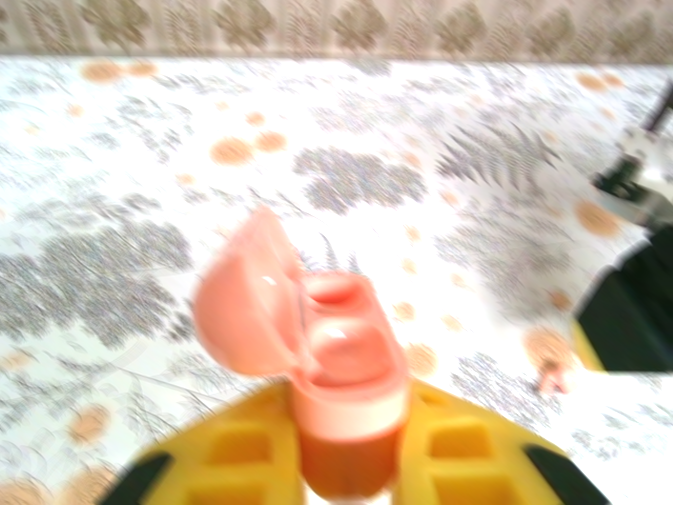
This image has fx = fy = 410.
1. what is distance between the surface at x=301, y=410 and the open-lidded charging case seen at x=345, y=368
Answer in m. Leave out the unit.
0.011
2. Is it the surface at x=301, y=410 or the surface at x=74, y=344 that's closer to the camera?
surface at x=301, y=410
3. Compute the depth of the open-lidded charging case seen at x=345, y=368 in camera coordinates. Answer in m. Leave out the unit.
0.075
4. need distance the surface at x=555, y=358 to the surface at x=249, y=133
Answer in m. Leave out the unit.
0.340
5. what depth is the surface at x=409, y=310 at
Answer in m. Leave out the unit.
0.321
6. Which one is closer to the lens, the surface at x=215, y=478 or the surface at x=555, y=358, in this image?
surface at x=215, y=478
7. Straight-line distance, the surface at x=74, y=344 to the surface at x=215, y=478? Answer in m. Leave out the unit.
0.266
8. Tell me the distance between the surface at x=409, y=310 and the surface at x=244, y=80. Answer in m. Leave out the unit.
0.319
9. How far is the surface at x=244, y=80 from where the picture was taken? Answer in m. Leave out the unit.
0.458
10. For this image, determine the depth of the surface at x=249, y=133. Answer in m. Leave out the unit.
0.410
